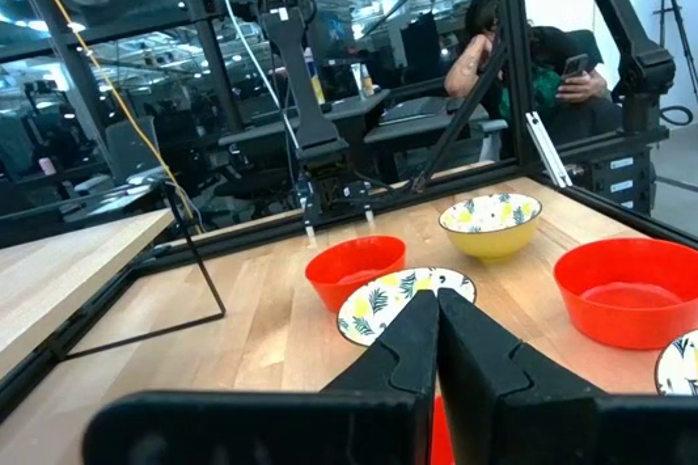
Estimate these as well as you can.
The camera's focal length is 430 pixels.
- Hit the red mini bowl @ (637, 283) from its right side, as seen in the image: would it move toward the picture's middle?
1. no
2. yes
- 2.
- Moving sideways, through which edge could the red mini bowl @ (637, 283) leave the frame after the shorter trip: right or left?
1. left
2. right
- 2.
